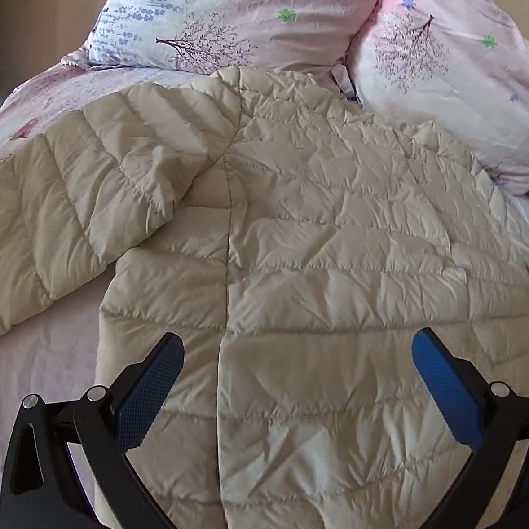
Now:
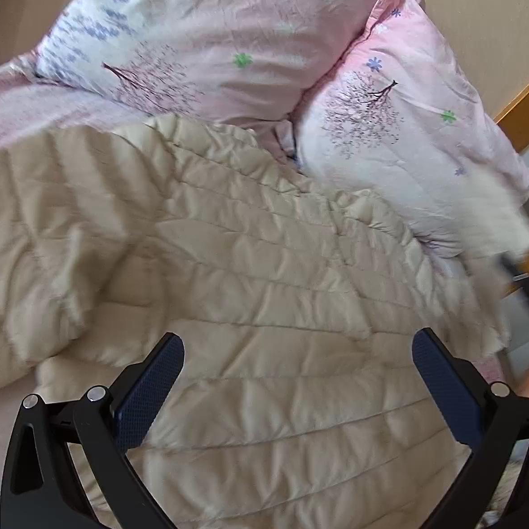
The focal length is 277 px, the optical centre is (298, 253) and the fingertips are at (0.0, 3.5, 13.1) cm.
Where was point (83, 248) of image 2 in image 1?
[167, 155]
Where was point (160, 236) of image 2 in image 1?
[239, 153]
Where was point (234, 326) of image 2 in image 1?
[315, 224]
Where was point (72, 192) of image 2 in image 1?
[150, 127]
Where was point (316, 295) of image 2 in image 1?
[392, 204]
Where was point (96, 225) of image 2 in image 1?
[176, 146]
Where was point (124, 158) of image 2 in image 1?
[195, 101]
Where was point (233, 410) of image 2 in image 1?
[316, 295]
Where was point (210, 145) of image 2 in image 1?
[273, 86]
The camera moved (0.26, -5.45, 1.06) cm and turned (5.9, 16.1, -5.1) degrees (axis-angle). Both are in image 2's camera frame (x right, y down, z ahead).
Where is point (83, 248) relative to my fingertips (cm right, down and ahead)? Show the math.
Match in image 1: (167, 155)
Lens distortion: too large to triangulate
Depth by eye ≈ 12.5 cm
Right of the camera ≈ -12.5 cm
Down from the camera ≈ -0.3 cm
From the fingertips = (right, down, depth) − fingertips = (-12.5, -0.3, 12.5) − (0.0, 3.5, 13.1) = (-12.5, -3.8, -0.6) cm
Between the fingers? no
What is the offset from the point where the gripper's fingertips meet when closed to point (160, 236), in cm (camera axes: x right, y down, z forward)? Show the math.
Match in image 1: (239, 153)
Lens distortion: too large to triangulate
Depth by eye ≈ 19.0 cm
Right of the camera ≈ -10.4 cm
Down from the camera ≈ -1.3 cm
From the fingertips = (right, down, depth) − fingertips = (-10.4, -1.3, 19.0) − (0.0, 3.5, 13.1) = (-10.4, -4.8, 5.9) cm
Between the fingers? no
